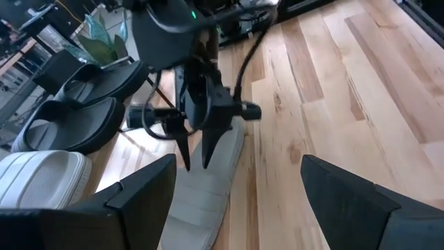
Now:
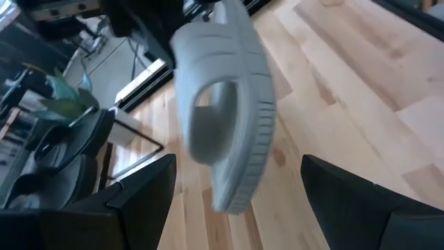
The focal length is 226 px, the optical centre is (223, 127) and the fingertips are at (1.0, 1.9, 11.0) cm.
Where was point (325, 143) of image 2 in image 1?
[344, 154]
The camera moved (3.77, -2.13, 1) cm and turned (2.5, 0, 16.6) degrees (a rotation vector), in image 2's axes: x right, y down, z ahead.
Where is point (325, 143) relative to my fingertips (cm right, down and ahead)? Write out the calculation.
Match in image 1: (344, 154)
Lens distortion: small
Without the rotation = (344, 154) rotated by (-2.5, 0, -16.6) degrees = (348, 128)
Shift in x = 348 - 325 = 23 px
Pixels from centre = 348 - 223 = 125 px
Depth = (focal length · move right - pixels from centre · move ahead) / shift = (226 · 3.77 - 125 · 1) / 23 = (852.02 - 125) / 23 = 727.02 / 23 = 31.6 cm
Right of the camera = (x - centre x) · depth / focal length = (325 - 223) · 31.6 / 226 = 14.3 cm
Down from the camera = (y - centre y) · depth / focal length = (143 - 127) · 31.6 / 226 = 2.2 cm
From the fingertips = (right, down, depth) - fingertips = (14.3, 2.2, 31.6) - (1.0, 1.9, 11.0) = (13.3, 0.3, 20.6) cm
Would closing now pinch that exact spot? no
